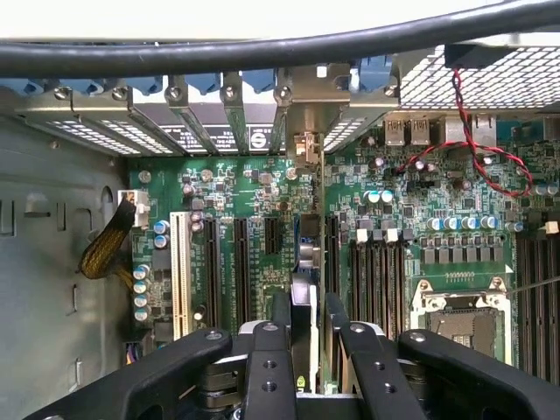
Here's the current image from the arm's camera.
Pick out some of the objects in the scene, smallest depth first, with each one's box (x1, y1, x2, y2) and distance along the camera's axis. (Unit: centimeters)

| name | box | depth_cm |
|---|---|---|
| black sleeved cable | [0, 0, 560, 79] | 8.6 |
| black sleeved cable | [79, 200, 136, 279] | 16.7 |
| white pci slot | [170, 212, 191, 340] | 22.3 |
| black expansion slot | [234, 218, 251, 326] | 23.0 |
| black expansion slot | [204, 220, 221, 327] | 23.2 |
| black expansion slot | [264, 217, 282, 255] | 23.5 |
| black expansion slot | [326, 216, 340, 294] | 23.7 |
| black memory slot | [349, 241, 361, 320] | 23.9 |
| black memory slot | [379, 246, 392, 337] | 24.0 |
| black memory slot | [394, 243, 406, 337] | 24.0 |
| green motherboard | [130, 122, 560, 364] | 24.5 |
| black memory slot | [539, 239, 556, 381] | 24.6 |
| black memory slot | [528, 241, 538, 376] | 24.8 |
| black memory slot | [517, 237, 534, 374] | 24.8 |
| black memory slot | [532, 241, 546, 379] | 25.0 |

